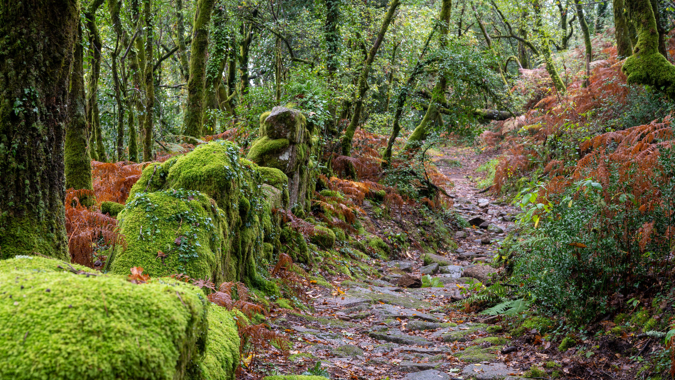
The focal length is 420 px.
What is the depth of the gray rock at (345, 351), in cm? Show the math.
Edges: (331, 352), (363, 353)
Real size ≈ 36.2 cm
Size in pixels = √((363 − 331)² + (353 − 352)²) = 32 px
Depth = focal length × real size / size in pixels = 420 × 36.2 / 32 = 475.1 cm
